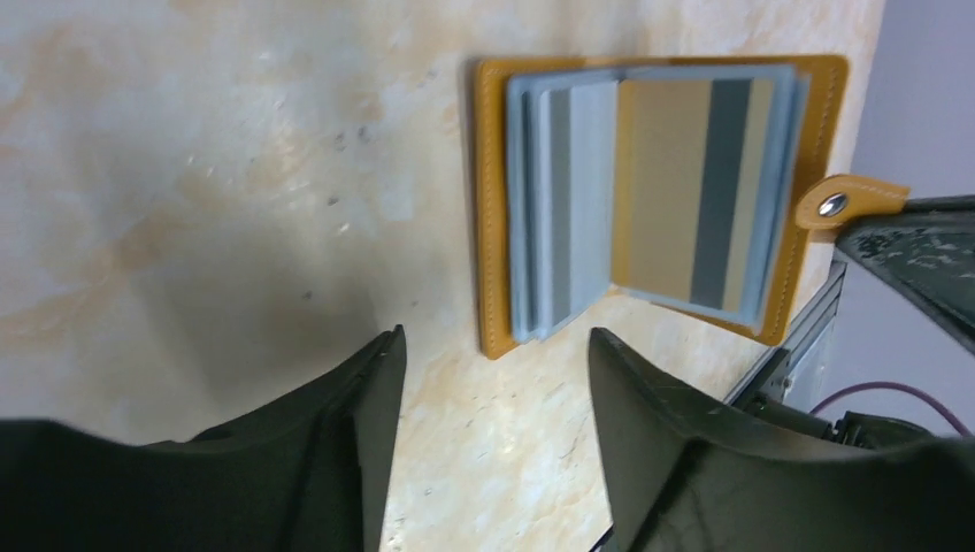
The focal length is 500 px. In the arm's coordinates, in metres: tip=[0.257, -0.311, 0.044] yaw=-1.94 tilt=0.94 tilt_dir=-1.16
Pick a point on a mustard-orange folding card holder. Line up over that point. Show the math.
Mustard-orange folding card holder: at (490, 207)
Going straight down, the gripper lands at: (439, 318)
Gap right in the picture ≈ 0.017 m
Gap up in the picture ≈ 0.037 m
Picture right, in the arm's axes = (cos(yaw), sin(yaw)) = (cos(-1.94), sin(-1.94)) = (-0.361, -0.933)
Picture up, in the arm's axes = (-sin(yaw), cos(yaw)) = (0.933, -0.361)
Move = gap right * picture right + gap up * picture up = 0.017 * (-0.361, -0.933) + 0.037 * (0.933, -0.361) = (0.028, -0.029) m
Goal = tip + move = (0.257, -0.311) + (0.028, -0.029) = (0.285, -0.340) m
Distance to move = sqrt(0.028^2 + (-0.029)^2) = 0.040 m
Already lined up (within 0.02 m)? 0.040 >= 0.02, so no
